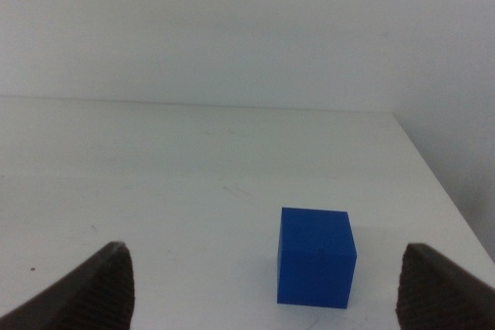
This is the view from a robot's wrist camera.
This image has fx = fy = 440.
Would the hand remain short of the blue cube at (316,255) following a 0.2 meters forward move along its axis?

No

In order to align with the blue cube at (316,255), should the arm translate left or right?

right

